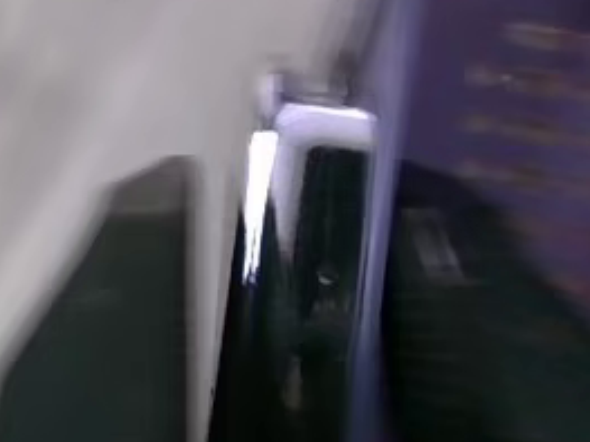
Assess if the spot at pixel <12, 229> is at a larger distance from the camera than the chrome handle at <290, 247>. yep
Please compute the straight-line distance between the spot at pixel <427, 196> and the spot at pixel <355, 236>. A rough figure will do. about 1 cm
Give the depth of the spot at pixel <173, 259> relative to the camera. A rough figure will do. about 7 cm
